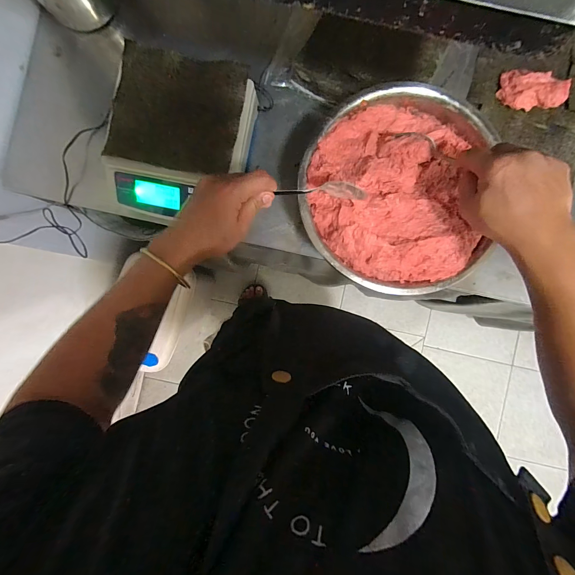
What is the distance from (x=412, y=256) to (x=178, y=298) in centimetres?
71.5

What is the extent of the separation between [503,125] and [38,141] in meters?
0.87

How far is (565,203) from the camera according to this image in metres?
0.30

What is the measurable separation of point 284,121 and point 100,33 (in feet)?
1.27

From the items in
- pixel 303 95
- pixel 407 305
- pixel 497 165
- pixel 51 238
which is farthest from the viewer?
pixel 407 305

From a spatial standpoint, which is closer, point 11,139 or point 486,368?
point 11,139

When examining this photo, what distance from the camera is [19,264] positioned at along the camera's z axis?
0.64 meters

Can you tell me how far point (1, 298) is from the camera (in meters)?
0.64

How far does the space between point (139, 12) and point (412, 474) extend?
78.8 cm

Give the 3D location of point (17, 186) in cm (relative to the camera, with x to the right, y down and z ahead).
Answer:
(-51.6, -19.4, 58.2)

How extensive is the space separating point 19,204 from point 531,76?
0.96 metres

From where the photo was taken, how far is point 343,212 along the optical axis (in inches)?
16.00

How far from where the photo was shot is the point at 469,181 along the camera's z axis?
0.34 m

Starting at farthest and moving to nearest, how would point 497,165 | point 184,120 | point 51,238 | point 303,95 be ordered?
point 51,238 → point 303,95 → point 184,120 → point 497,165

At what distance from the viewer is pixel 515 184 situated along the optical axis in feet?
0.99

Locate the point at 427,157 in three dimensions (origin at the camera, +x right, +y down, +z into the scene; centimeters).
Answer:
(19.2, -17.8, 41.4)

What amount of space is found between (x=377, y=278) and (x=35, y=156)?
2.247ft

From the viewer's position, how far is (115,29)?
0.56 meters

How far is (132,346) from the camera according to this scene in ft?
1.13

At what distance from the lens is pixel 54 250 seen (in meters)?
0.69

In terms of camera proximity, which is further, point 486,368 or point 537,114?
point 486,368

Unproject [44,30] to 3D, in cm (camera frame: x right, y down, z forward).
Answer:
(-43.5, -46.2, 54.2)

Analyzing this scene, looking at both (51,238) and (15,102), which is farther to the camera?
(51,238)
